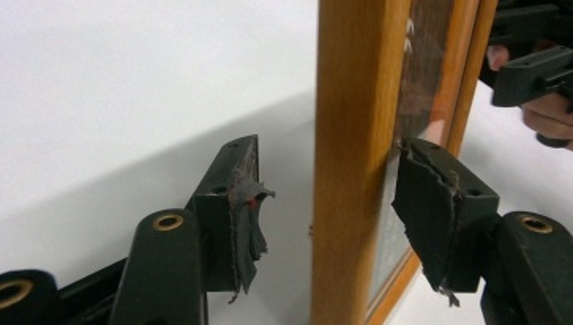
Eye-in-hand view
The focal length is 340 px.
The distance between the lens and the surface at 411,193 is 0.091 m.
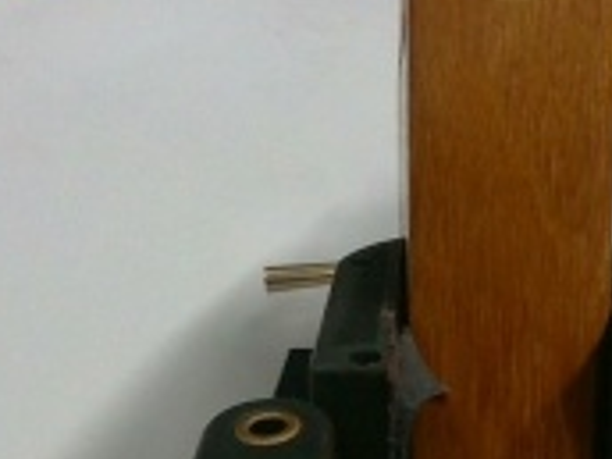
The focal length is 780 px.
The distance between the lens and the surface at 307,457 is 0.068 m.
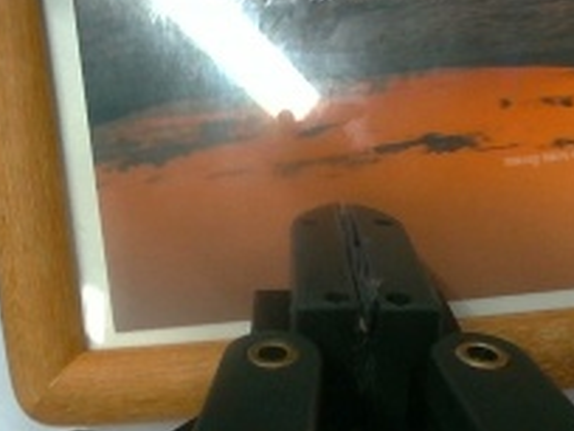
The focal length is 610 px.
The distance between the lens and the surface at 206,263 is 0.112 m.
